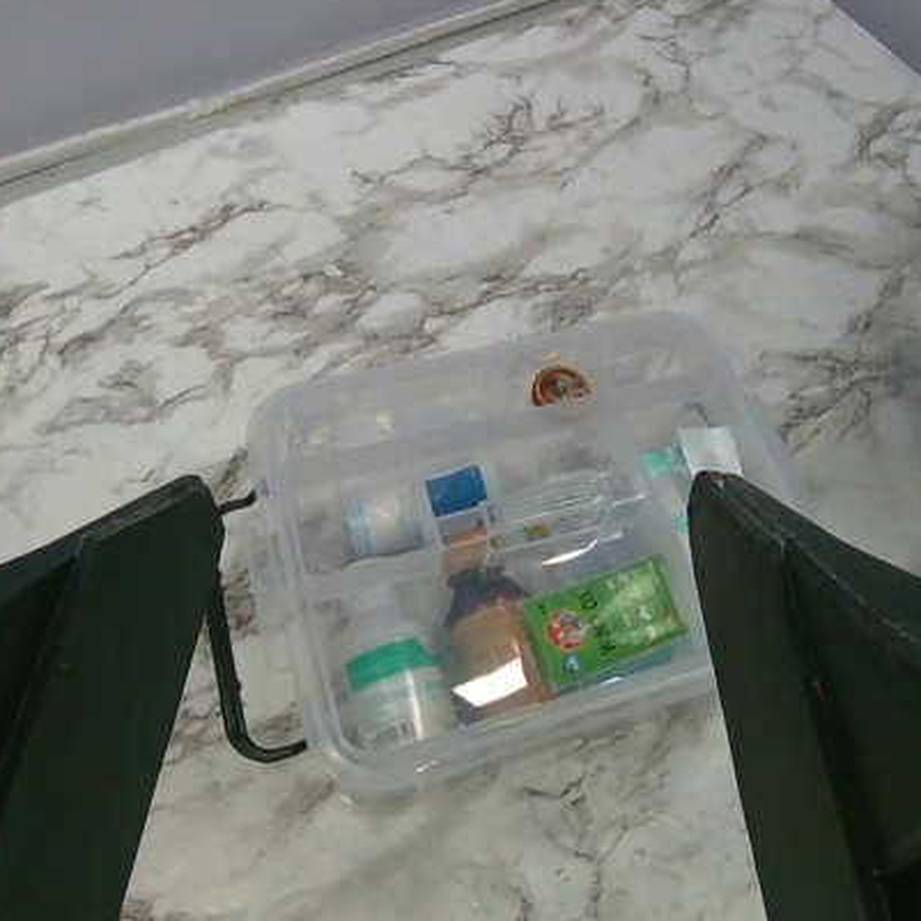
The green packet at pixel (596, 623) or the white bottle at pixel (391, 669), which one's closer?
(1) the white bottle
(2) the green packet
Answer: 2
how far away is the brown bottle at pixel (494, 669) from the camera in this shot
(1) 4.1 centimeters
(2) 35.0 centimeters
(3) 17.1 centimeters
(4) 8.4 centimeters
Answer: 2
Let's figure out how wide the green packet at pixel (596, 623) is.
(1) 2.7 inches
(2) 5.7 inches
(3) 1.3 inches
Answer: 3
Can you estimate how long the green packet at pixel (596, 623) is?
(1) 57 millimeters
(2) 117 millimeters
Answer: 1
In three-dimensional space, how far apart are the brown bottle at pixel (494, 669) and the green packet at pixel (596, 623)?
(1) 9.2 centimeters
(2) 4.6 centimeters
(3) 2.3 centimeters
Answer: 2
